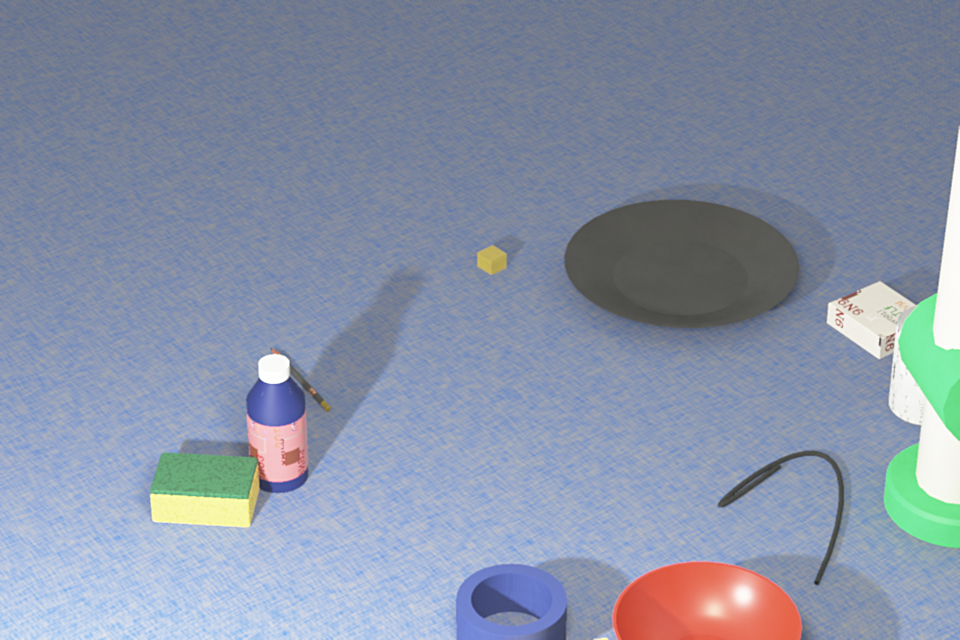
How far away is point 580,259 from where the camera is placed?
3092 millimetres

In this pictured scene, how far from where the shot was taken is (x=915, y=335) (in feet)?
8.721

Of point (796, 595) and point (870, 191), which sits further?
point (870, 191)

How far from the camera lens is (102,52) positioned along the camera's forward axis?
11.554 feet

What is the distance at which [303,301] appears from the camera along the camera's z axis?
3.054m

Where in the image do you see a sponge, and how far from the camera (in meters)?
(205,489), 2.709 meters

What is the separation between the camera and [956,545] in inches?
106.01

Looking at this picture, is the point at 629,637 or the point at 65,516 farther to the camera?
the point at 65,516

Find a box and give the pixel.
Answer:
(869, 317)

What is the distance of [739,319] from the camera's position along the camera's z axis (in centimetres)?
298.3

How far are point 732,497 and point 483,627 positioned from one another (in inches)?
13.93

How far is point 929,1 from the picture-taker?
11.939ft

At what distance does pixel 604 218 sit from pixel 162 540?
71.8 centimetres

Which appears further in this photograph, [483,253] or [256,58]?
[256,58]

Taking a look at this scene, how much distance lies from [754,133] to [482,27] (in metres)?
0.427

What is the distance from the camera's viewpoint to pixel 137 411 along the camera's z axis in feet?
9.461

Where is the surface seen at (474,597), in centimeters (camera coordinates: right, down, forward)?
(-0.5, 26.0, 258.0)

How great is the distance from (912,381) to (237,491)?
70.3 cm

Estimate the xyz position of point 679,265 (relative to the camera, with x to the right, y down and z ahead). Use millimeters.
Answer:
(225, -61, 3107)
